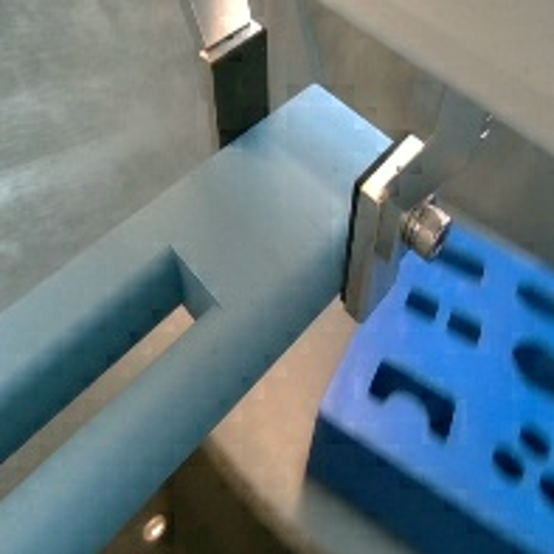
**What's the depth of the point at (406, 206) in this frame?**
Roughly 10.9 cm

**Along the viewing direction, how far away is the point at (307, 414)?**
Roughly 31.9 cm

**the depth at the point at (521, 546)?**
Roughly 21.8 cm

